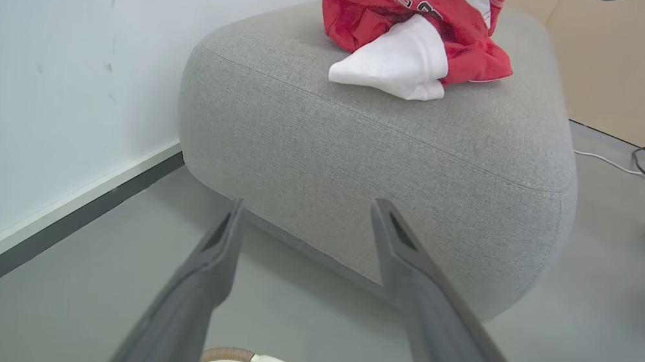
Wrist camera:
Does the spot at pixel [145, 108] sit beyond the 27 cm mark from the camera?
Yes.
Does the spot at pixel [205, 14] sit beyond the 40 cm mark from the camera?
Yes.
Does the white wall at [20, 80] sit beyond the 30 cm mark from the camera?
Yes.
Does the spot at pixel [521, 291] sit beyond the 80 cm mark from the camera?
No.
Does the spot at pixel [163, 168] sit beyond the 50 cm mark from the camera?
Yes.
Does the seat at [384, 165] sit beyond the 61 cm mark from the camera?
No.
